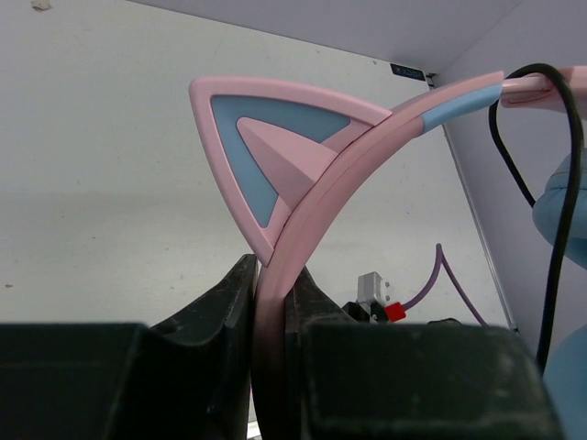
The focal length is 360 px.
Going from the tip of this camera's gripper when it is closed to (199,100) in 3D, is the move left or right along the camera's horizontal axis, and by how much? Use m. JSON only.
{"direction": "left", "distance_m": 0.017}

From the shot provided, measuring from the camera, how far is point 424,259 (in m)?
0.708

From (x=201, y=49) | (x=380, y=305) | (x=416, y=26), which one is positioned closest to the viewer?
(x=380, y=305)

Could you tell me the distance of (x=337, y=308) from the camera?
9.0 cm

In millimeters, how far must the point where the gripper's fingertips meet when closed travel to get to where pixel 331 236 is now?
492

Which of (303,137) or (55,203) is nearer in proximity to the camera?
(303,137)

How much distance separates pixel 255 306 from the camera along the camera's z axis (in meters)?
0.104

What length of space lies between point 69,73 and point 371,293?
540 millimetres

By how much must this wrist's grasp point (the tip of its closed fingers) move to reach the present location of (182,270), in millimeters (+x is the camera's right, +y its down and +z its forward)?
(-143, 51, 362)

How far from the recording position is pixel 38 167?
1.570 feet

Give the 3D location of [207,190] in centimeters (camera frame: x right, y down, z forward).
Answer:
(-12.4, -5.2, 56.8)

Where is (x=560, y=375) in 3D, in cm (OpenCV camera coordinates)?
(11.6, 6.4, 15.0)

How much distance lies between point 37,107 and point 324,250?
481mm

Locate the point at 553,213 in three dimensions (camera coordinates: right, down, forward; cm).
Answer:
(9.5, -0.4, 12.6)

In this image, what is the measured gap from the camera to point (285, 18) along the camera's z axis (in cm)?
71.5

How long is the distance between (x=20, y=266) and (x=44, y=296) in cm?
4.7

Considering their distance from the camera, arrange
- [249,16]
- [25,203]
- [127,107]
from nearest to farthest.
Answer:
[25,203] < [127,107] < [249,16]

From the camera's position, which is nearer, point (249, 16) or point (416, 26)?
point (249, 16)

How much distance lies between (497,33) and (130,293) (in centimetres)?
94.7

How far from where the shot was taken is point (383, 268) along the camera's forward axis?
65.9 cm

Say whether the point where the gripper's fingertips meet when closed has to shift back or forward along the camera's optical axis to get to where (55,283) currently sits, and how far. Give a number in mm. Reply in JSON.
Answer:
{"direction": "forward", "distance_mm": 293}

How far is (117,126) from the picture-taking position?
1.778ft

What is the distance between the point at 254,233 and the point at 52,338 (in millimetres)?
69

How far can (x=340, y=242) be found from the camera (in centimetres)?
63.8

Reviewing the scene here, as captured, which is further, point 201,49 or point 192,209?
point 201,49

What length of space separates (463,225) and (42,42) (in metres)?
0.847

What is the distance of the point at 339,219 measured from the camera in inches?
25.74
